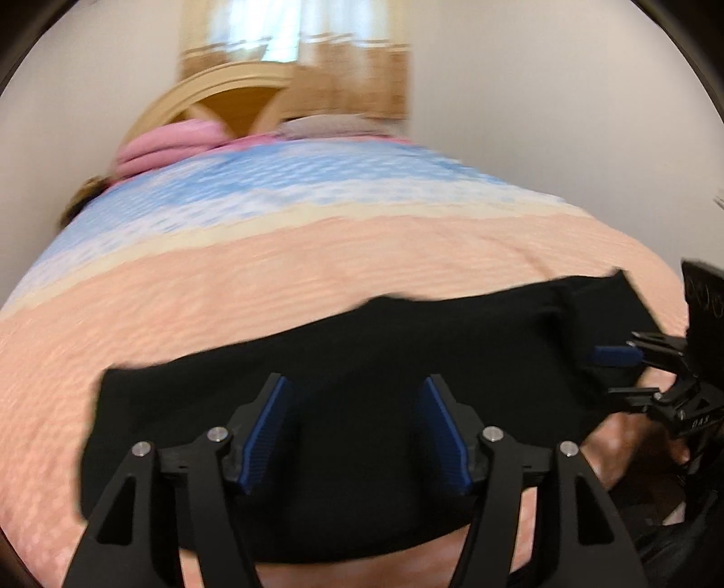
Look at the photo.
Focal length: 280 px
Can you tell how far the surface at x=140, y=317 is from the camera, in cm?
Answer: 24.8 cm
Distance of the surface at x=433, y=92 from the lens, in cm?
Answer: 157.2 cm
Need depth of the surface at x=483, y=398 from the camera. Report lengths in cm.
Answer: 16.5 cm
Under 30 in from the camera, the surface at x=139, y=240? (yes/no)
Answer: yes
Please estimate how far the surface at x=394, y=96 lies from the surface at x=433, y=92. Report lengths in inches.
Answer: 14.4 in
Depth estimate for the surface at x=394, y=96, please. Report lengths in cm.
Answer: 151.1 cm
